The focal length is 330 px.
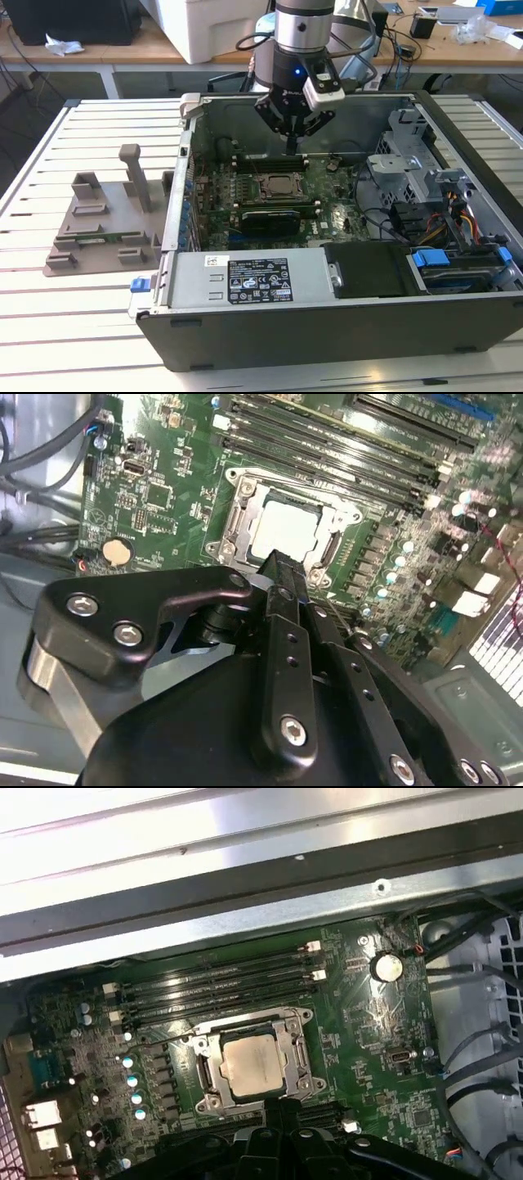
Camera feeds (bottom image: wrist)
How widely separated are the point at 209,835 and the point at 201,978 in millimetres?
120

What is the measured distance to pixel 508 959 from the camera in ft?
0.81

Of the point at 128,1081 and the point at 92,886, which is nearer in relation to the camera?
the point at 128,1081

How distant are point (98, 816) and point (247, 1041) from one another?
8.61 inches

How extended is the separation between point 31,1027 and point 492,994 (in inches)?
14.29

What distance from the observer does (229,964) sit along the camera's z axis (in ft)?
0.81

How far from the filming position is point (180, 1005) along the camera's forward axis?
0.25 meters

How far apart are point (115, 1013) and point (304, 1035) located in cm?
14.1

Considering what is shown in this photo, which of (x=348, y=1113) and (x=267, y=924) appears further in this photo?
(x=348, y=1113)

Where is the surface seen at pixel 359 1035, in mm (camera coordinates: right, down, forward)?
(77, 36, 253)

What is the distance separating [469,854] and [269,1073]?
0.19 metres

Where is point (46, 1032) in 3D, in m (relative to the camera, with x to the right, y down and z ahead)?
(-0.162, 0.033, 0.243)

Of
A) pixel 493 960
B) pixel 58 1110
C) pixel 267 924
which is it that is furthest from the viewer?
pixel 493 960

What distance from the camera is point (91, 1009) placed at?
0.25m

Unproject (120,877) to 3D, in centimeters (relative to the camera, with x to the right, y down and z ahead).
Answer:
(-11.6, -9.3, 26.8)

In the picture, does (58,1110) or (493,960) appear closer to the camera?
(58,1110)

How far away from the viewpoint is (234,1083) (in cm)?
24.7

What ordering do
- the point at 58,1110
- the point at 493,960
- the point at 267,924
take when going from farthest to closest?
the point at 493,960, the point at 58,1110, the point at 267,924

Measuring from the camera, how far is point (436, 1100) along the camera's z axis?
0.26 m

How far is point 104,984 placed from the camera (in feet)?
0.75

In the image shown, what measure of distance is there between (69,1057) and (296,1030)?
0.18 meters

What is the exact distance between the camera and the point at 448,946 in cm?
25.6

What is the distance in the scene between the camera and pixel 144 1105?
255mm
